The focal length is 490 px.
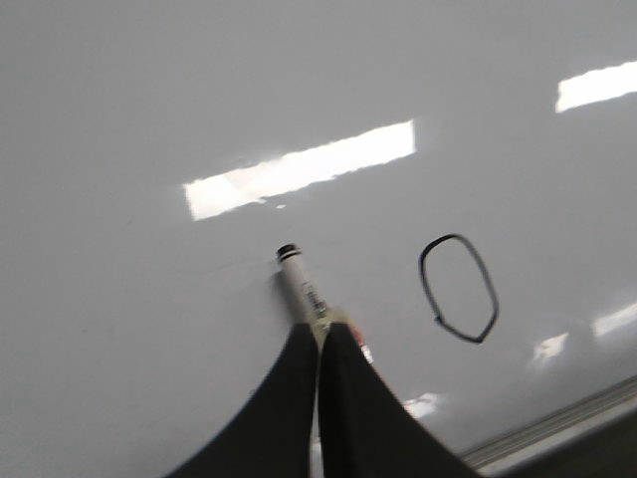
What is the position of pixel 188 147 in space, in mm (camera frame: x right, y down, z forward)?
(-91, -50, 345)

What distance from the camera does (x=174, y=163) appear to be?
337mm

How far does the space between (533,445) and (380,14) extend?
35.2 cm

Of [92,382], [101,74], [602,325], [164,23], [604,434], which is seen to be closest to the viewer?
[92,382]

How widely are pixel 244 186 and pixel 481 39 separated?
26.0cm

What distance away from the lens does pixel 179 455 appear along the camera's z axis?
0.863 feet

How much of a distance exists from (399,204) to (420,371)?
115mm

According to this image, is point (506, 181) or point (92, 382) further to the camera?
point (506, 181)

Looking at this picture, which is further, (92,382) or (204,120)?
(204,120)

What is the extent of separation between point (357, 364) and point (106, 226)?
0.856ft

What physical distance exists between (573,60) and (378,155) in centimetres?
22.3

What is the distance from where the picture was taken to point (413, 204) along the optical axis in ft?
1.157

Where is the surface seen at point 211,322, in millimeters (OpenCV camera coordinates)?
(-65, 62, 295)

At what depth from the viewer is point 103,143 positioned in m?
0.335

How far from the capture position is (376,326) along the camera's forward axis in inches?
12.21

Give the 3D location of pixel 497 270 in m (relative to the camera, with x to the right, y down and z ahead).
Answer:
(0.123, 0.035, 0.340)

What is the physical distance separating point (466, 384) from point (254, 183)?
0.188m

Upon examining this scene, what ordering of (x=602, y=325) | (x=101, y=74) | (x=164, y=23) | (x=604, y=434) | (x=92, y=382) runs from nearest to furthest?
1. (x=92, y=382)
2. (x=604, y=434)
3. (x=602, y=325)
4. (x=101, y=74)
5. (x=164, y=23)

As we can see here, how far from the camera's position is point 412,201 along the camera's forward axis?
1.161 ft

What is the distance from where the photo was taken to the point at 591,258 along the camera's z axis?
35.6 centimetres

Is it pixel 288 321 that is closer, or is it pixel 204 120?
pixel 288 321

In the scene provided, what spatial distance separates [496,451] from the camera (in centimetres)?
28.7

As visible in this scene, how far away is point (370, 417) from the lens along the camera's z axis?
75mm
